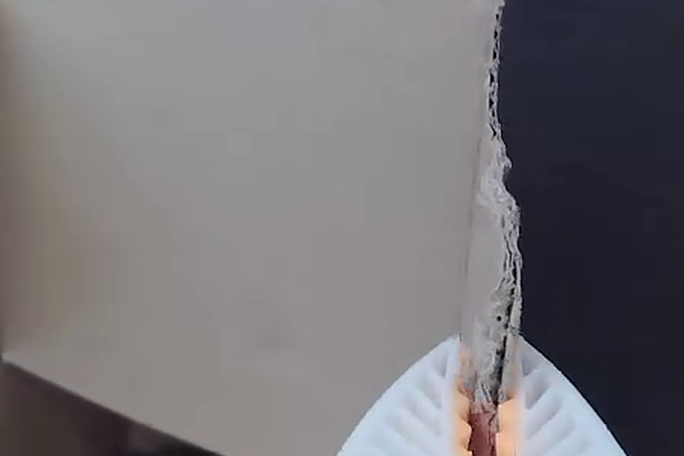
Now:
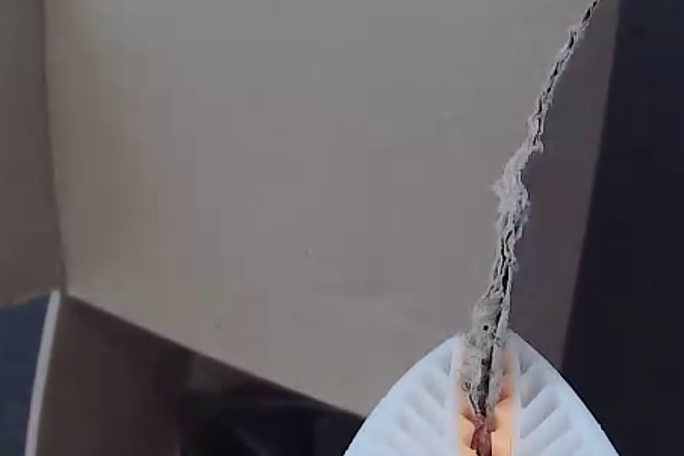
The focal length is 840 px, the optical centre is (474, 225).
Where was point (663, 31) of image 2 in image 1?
[570, 76]
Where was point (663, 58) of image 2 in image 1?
[571, 103]
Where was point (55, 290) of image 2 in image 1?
out of view
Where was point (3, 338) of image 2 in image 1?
out of view
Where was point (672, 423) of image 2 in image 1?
out of view
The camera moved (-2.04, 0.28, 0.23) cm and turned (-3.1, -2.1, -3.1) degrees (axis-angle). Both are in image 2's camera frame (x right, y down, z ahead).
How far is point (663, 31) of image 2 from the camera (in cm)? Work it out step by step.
In image 1: (570, 76)
Lens distortion: too large to triangulate
Depth by eye ≈ 30.0 cm
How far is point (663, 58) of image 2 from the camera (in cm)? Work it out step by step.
In image 1: (571, 103)
Lens distortion: too large to triangulate
Depth by eye ≈ 29.8 cm
